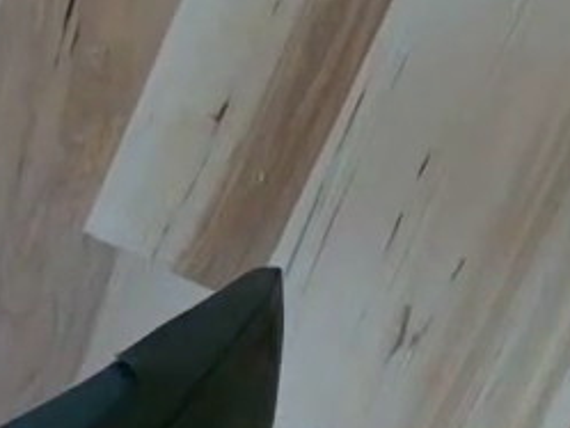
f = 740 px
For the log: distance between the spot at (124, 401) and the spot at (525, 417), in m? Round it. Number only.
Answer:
0.15
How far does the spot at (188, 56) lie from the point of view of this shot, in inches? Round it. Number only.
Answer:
7
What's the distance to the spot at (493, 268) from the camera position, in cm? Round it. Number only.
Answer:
19
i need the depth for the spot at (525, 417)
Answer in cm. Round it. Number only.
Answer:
19
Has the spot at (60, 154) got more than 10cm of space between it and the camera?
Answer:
Yes
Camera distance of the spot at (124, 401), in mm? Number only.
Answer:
68
